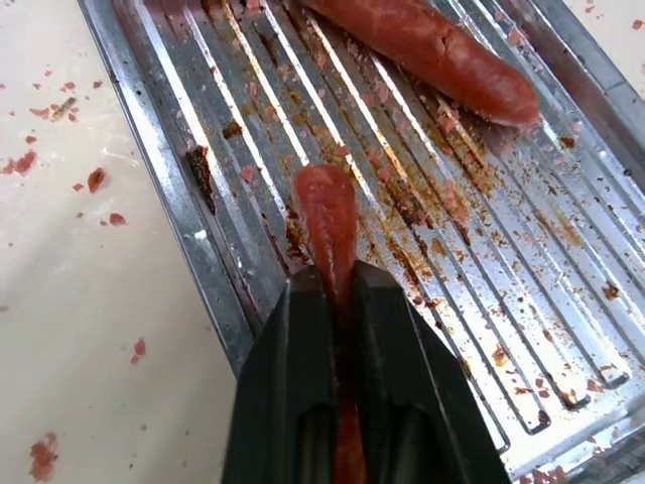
(1) Depth check: which is nearer the camera, the sausage at (328,217) or the surface at (158,150)?
Solution: The sausage at (328,217) is closer.
(2) What's the range from the camera to the surface at (615,343)?
Solution: Looks like 0.116 m.
(3) The surface at (534,216) — depth?
Solution: 0.125 m, roughly.
(4) Measure the straight-line distance from the surface at (24,256) to the surface at (590,269).
Solution: approx 0.171 m
(5) How far is the surface at (272,146) from me, looking through this camera?
Solution: 0.124 m from the camera.
(6) Tell me the distance from the camera to the surface at (122,292).
Solution: The depth is 0.117 m.
(7) What's the camera's distance to the surface at (590,269)?
Solution: Approximately 0.121 m.
